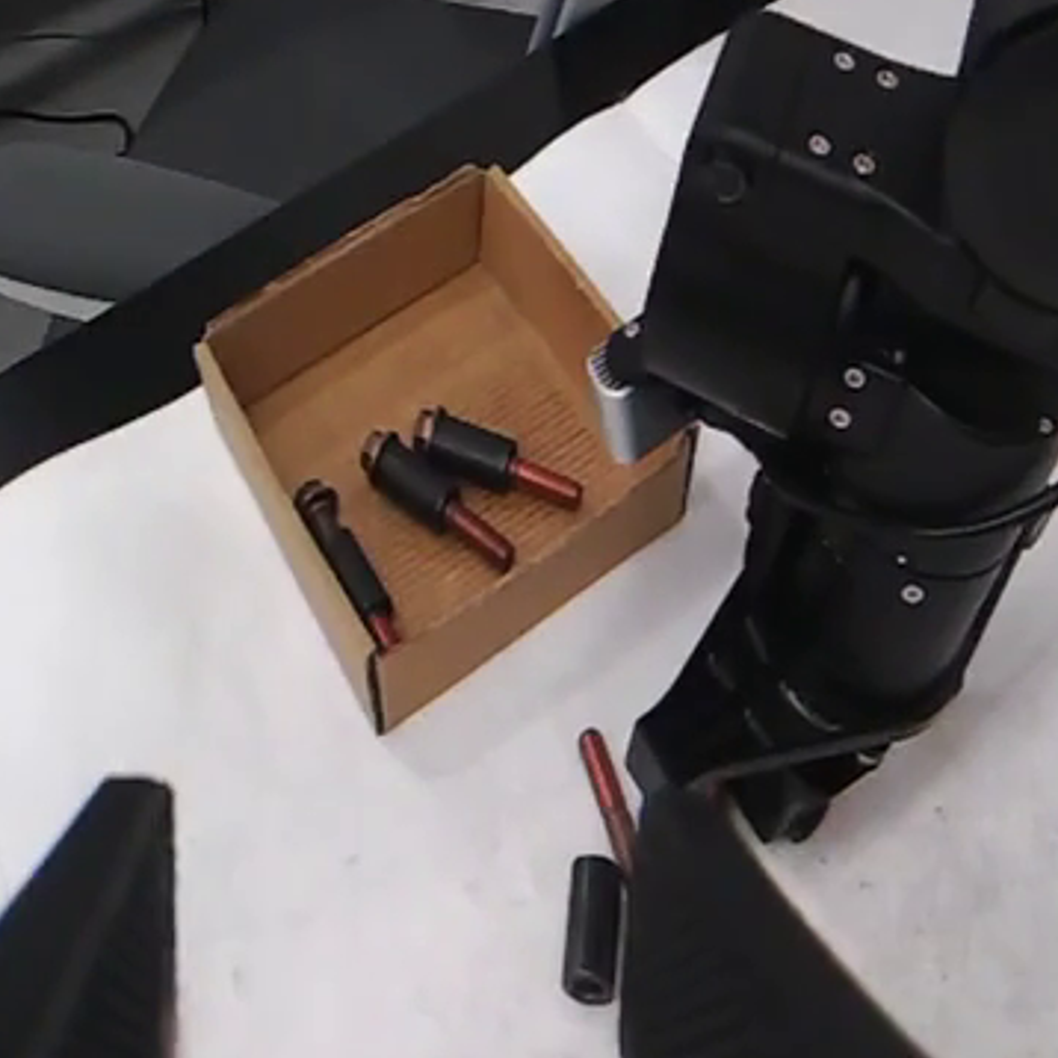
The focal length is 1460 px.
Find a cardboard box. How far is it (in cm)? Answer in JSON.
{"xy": [450, 302], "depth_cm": 61.5}
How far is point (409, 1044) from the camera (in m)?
0.432
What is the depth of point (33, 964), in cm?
9.0
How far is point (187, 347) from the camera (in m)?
0.624
